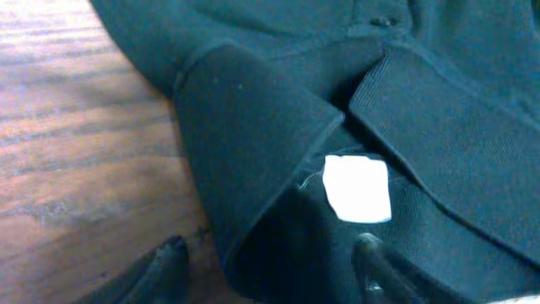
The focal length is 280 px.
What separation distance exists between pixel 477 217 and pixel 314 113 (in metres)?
0.096

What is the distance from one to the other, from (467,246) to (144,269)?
0.425 ft

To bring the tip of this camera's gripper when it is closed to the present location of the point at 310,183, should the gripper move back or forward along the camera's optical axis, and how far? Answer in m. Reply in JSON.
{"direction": "forward", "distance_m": 0.019}

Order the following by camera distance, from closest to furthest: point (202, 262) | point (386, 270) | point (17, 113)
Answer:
point (386, 270)
point (202, 262)
point (17, 113)

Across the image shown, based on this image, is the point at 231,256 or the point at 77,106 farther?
the point at 77,106

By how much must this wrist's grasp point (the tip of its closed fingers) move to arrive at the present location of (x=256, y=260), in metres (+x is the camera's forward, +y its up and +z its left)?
(0.005, -0.006, 0.005)

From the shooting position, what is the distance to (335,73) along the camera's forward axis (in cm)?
13.4

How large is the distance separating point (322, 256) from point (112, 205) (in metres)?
0.080

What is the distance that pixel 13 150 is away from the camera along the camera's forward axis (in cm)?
10.0

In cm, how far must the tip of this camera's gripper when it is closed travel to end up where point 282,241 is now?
1.0

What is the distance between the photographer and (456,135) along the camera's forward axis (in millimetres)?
128

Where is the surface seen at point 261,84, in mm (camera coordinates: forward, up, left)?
(92, 23, 3)

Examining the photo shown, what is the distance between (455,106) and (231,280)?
5.07 inches

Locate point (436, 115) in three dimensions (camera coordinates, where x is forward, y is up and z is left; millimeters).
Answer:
(129, 18, -78)

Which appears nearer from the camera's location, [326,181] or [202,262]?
[202,262]

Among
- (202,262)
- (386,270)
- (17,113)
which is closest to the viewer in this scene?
(386,270)

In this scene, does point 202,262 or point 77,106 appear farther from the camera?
point 77,106

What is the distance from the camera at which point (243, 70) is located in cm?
9.7

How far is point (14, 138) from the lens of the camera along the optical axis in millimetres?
101

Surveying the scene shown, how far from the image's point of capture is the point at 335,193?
116 millimetres

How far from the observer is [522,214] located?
12.4cm

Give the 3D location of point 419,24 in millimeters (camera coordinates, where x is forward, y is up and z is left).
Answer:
(150, 71, -82)

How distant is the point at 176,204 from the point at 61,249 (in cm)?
3.9

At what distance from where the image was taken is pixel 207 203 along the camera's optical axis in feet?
0.311

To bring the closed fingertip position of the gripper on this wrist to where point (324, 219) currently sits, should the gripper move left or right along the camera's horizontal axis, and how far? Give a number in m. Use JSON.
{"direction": "right", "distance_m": 0.021}

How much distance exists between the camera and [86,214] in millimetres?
98

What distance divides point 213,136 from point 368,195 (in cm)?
7.1
